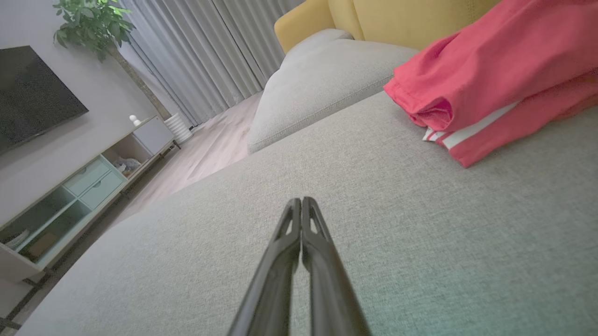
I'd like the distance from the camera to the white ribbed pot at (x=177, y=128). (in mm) 3055
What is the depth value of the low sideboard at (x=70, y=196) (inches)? 65.4
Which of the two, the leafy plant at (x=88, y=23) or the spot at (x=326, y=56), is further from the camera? leafy plant at (x=88, y=23)
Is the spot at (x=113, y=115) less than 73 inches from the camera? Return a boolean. False
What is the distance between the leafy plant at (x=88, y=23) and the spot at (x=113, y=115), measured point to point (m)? 0.957
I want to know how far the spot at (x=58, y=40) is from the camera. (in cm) 220.5
